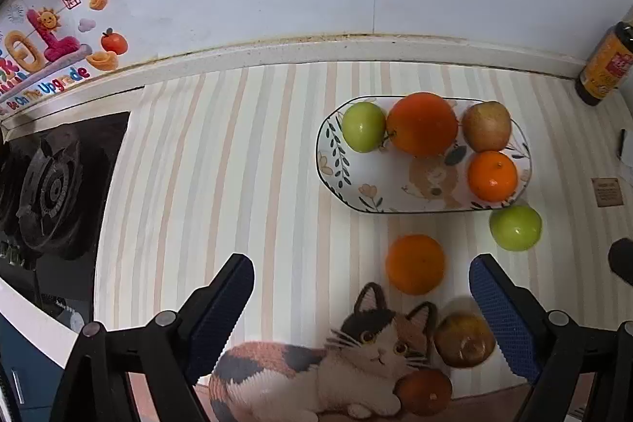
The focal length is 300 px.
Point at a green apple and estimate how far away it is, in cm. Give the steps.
Location: (364, 126)
Edges: (362, 153), (363, 101)
Size in pixels = √((363 - 362)² + (153 - 101)²) = 52 px
Physical size ≈ 5.8 cm
Depth = focal length · physical size / size in pixels = 300 · 5.8 / 52 = 33.5 cm
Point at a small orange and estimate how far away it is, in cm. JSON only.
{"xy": [492, 175], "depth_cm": 29.8}
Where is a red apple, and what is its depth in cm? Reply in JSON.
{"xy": [486, 125], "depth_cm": 31.5}
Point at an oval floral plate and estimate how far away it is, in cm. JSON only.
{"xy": [358, 191], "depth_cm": 33.6}
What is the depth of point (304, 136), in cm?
37.7
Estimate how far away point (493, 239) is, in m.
0.323
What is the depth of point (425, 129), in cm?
30.2
